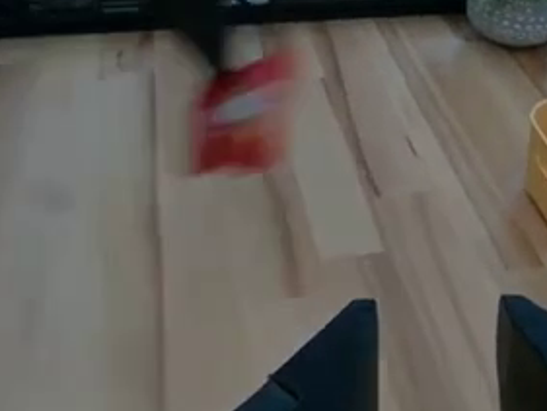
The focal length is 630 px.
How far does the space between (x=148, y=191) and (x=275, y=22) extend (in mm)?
258

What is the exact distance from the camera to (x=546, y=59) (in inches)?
22.20

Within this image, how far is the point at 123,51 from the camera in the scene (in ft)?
1.895

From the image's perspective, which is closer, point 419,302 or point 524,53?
point 419,302

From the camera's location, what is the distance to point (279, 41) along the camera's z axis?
23.22 inches

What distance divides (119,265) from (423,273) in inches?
7.13

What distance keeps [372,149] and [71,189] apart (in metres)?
0.211

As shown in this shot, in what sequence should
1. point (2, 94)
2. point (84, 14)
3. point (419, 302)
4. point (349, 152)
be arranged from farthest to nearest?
point (84, 14) > point (2, 94) > point (349, 152) > point (419, 302)

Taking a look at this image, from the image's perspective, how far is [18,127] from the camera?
1.626 feet

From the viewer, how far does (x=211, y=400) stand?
0.321 m

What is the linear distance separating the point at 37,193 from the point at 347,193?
0.204 metres

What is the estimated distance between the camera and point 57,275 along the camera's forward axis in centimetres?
38.7

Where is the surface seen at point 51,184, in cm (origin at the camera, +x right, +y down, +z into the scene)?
(-14.6, -1.4, 44.7)

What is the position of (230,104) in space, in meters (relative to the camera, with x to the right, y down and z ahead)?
(-0.021, -0.054, 0.346)

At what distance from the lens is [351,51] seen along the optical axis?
577mm

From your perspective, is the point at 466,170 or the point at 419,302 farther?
the point at 466,170

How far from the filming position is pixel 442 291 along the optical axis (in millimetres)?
366

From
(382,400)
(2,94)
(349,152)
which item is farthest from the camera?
(2,94)

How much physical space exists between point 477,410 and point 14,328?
0.248 m

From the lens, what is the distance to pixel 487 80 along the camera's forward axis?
539 mm

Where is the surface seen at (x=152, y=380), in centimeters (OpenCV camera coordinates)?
(-6.0, 8.9, 33.1)

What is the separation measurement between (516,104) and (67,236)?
1.175 ft
